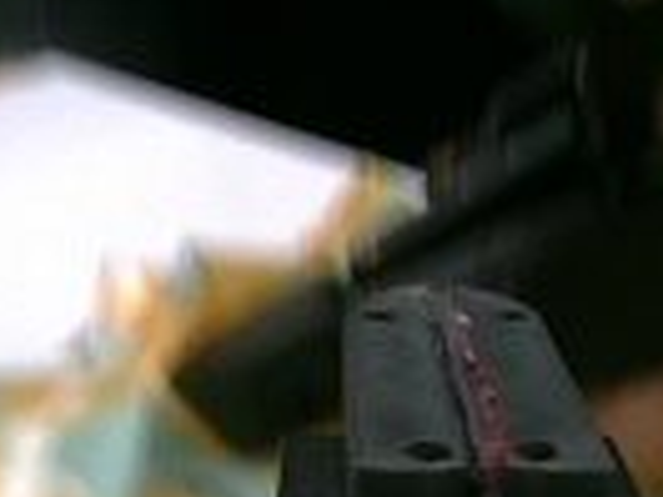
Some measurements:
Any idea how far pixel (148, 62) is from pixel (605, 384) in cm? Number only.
132.6

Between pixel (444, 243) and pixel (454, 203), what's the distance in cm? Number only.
0.8

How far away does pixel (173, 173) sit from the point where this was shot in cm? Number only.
46.4

